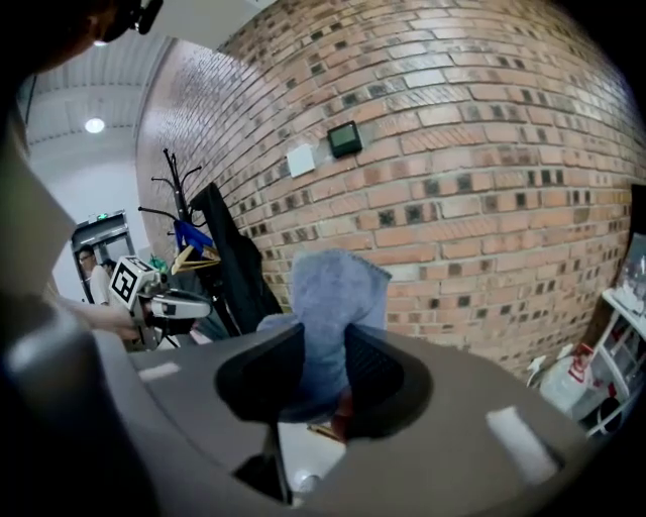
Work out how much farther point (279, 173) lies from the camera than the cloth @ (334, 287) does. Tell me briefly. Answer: Point (279, 173) is farther from the camera than the cloth @ (334, 287) by 40.3 cm.
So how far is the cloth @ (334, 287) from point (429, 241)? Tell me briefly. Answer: Point (429, 241) lies at a distance from the cloth @ (334, 287) of about 40.6 cm.
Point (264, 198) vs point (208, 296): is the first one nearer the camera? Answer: Yep
